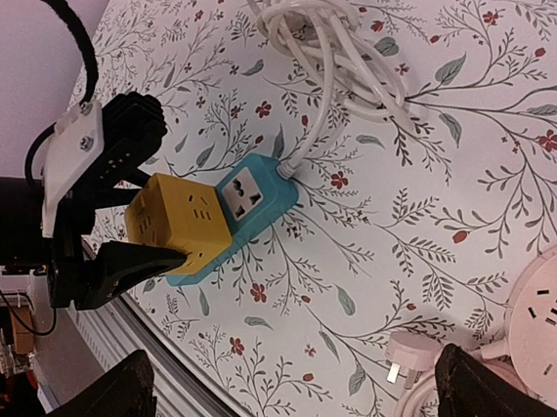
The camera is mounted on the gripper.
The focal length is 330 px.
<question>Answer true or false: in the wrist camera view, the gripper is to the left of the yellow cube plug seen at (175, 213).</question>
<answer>False.</answer>
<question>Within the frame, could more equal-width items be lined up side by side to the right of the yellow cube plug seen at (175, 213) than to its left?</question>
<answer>Yes.</answer>
